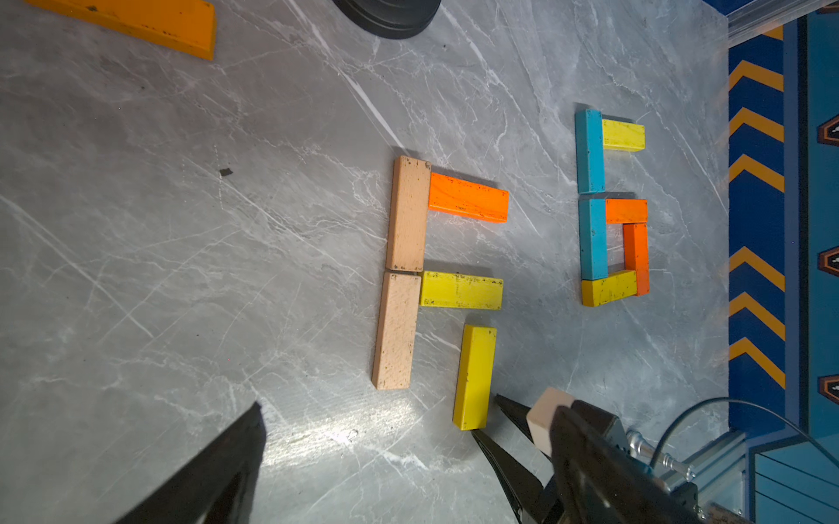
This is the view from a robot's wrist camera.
### Would you say the orange block @ (636, 249) is left or right of the gripper?
[A] left [B] right
B

### Quick sanity check: is the short yellow bar @ (613, 288) closer than 20 centimetres to the end effector tips?
[A] No [B] Yes
A

### Where along the depth axis is the orange bar @ (459, 197), counting from the camera?
[A] 16.1 centimetres [B] 9.8 centimetres [C] 26.4 centimetres [D] 6.0 centimetres
C

### to point at the orange bar @ (459, 197) how must the gripper move in left right and up down
[A] left: 4.4 centimetres, up: 1.4 centimetres [B] right: 4.4 centimetres, up: 1.4 centimetres
B

### Relative to my gripper, is the yellow block @ (479, 337) on the left or the right?
[A] left [B] right
B

